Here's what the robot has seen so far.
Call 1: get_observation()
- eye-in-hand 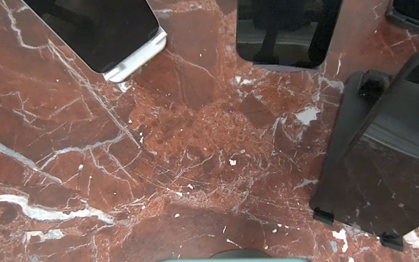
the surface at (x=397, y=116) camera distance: 13.3 cm
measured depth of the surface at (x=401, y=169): 15.5 cm
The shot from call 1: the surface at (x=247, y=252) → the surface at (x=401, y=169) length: 13.8 cm
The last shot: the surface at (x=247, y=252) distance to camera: 24.3 cm
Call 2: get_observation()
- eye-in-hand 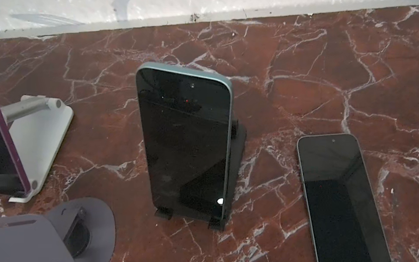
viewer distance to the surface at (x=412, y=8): 44.1 cm
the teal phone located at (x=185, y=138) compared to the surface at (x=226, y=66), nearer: the teal phone located at (x=185, y=138)
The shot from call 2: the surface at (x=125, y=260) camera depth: 29.6 cm
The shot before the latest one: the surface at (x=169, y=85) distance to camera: 28.5 cm
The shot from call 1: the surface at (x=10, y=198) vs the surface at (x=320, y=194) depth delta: 8.1 cm
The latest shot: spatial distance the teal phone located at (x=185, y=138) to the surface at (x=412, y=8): 43.6 cm
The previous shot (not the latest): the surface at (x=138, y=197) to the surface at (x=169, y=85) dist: 10.0 cm
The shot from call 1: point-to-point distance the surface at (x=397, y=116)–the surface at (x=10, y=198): 31.4 cm
